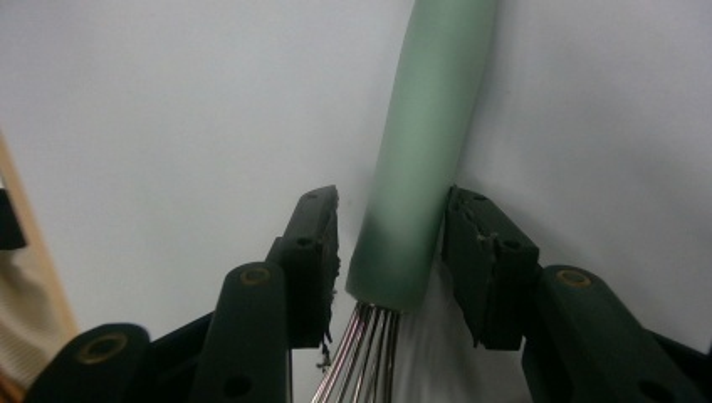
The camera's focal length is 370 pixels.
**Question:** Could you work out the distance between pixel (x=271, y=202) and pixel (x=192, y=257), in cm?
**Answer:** 4.1 cm

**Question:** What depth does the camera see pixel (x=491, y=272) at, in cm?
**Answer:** 7.2 cm

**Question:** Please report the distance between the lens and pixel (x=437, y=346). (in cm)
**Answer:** 11.6 cm

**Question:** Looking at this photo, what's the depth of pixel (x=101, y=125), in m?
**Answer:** 0.165 m

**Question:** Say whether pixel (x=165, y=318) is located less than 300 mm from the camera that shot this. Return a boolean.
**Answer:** True

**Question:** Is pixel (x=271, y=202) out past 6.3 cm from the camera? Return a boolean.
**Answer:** True

